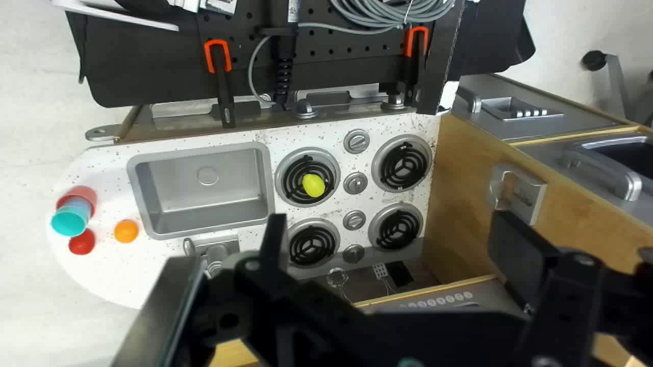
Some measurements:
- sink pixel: [217, 197]
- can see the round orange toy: yes
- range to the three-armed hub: not in view
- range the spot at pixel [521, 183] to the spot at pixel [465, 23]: 25 centimetres
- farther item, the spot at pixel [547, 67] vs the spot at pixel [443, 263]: the spot at pixel [547, 67]
